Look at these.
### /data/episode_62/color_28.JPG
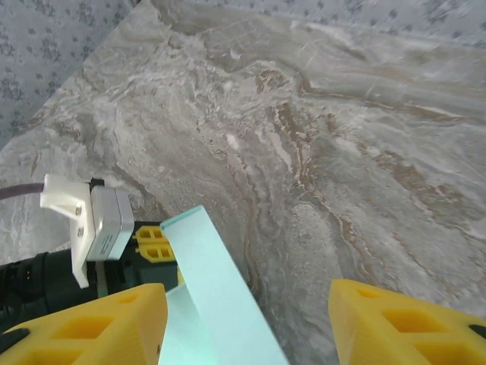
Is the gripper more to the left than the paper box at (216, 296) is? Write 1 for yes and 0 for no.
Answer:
0
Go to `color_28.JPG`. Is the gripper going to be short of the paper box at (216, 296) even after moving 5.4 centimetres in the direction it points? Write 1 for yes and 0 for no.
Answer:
1
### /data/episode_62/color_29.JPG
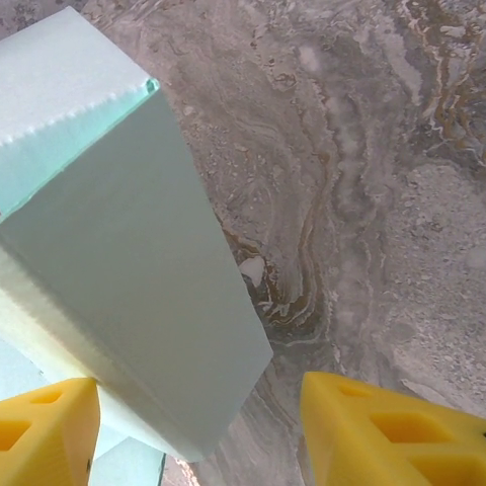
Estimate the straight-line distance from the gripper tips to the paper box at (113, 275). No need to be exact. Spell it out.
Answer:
four centimetres
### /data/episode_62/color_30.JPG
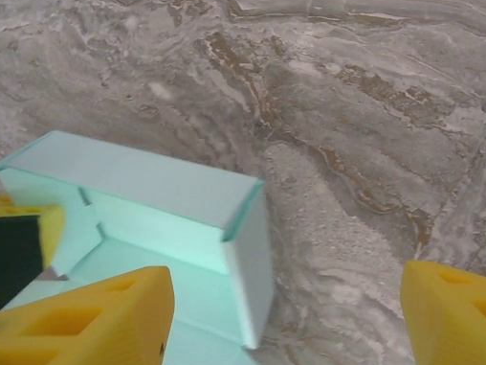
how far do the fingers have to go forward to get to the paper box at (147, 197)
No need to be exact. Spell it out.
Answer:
nine centimetres
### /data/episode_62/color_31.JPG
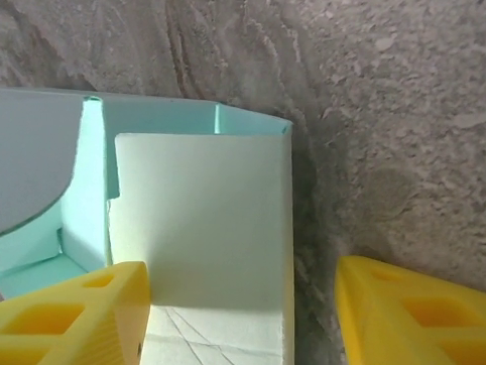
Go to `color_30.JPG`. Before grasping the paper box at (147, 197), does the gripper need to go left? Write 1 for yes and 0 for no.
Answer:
1
